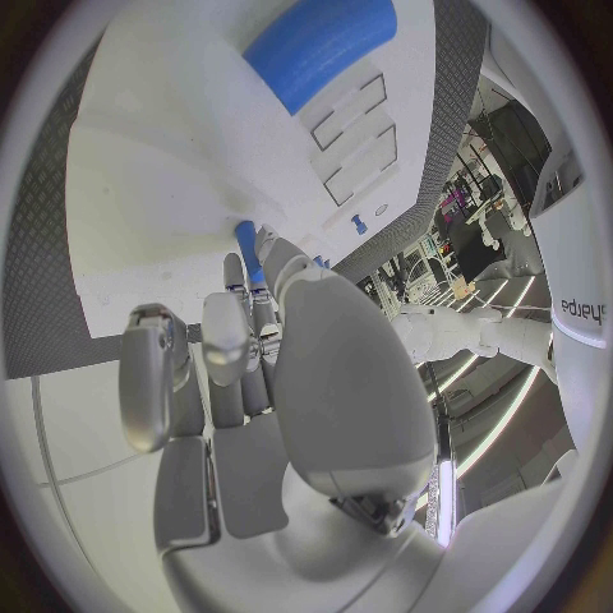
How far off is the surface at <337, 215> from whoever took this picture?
About 19.4 cm
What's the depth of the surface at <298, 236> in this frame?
About 20.0 cm
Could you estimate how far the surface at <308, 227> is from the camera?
About 19.3 cm
